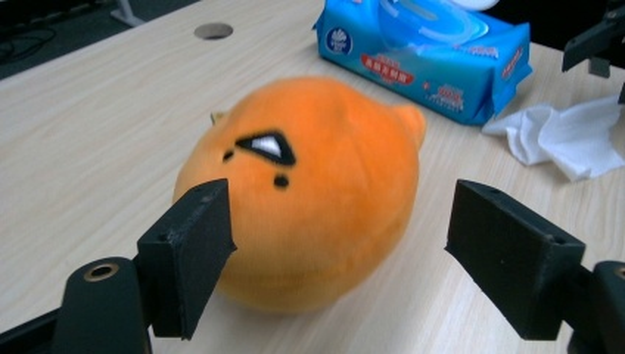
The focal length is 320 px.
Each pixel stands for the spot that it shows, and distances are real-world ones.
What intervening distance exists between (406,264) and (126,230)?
0.19 m

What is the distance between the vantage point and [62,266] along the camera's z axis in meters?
0.20

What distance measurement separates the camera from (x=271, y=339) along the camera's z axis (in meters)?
0.18

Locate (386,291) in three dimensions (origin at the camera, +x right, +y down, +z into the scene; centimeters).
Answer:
(4.7, 7.2, 20.2)

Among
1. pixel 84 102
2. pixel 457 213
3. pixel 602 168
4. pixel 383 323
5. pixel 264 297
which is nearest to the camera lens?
pixel 457 213

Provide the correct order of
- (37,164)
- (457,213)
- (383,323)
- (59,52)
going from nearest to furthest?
(457,213)
(383,323)
(37,164)
(59,52)

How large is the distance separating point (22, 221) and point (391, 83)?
33.0 centimetres

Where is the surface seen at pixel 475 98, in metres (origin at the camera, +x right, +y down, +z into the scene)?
(0.147, -0.071, 0.287)

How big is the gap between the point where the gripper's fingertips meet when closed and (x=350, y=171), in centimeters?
2.7

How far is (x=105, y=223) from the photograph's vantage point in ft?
0.74

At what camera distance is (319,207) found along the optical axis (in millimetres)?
120

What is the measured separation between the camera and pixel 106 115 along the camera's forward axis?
11.74 inches

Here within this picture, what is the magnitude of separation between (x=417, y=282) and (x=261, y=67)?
278 mm

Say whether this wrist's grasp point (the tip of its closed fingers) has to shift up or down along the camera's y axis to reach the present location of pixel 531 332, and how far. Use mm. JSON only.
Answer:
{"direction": "down", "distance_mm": 27}

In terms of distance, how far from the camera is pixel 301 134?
124mm

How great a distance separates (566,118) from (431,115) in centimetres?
11.1

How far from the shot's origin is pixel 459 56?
0.28 metres

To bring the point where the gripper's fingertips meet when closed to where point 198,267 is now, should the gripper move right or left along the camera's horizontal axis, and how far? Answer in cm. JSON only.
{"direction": "left", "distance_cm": 3.6}

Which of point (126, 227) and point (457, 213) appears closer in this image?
point (457, 213)

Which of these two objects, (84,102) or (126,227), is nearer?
(126,227)

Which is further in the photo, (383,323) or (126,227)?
(126,227)

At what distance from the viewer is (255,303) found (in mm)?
144

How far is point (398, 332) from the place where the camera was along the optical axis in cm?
18.7

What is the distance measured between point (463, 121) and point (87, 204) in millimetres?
327

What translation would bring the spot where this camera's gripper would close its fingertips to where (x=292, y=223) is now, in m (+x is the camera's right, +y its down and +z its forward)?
(-0.017, 0.009, 0.001)

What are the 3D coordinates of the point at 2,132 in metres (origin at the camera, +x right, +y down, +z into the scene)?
(-0.271, -0.040, 0.278)

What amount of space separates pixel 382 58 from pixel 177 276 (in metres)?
0.30
